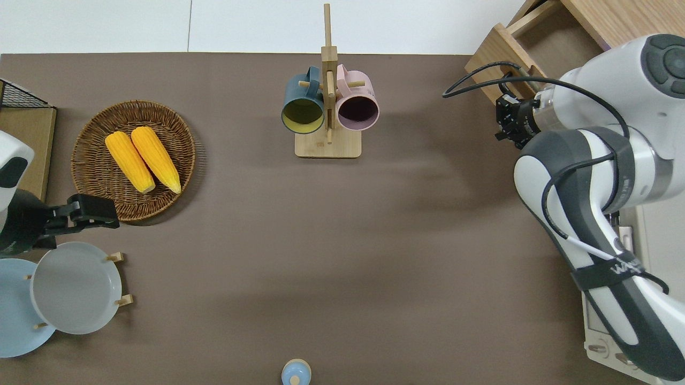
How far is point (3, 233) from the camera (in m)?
0.36
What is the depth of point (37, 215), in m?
0.40
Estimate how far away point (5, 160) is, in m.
0.34
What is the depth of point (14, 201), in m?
0.37
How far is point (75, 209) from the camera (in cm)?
42.4
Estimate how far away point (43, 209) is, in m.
0.41
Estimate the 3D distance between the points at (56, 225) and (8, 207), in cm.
7.0
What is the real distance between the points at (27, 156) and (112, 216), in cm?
13.1
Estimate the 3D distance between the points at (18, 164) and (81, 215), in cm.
9.2
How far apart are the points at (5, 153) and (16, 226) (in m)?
0.08
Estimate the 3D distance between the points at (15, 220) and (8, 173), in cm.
5.5
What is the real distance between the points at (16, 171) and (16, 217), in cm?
5.3
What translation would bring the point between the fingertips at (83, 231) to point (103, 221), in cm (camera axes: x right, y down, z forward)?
5.5, -1.8, -4.3
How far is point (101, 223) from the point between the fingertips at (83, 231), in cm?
7.2
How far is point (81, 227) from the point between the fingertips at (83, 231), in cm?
7.8
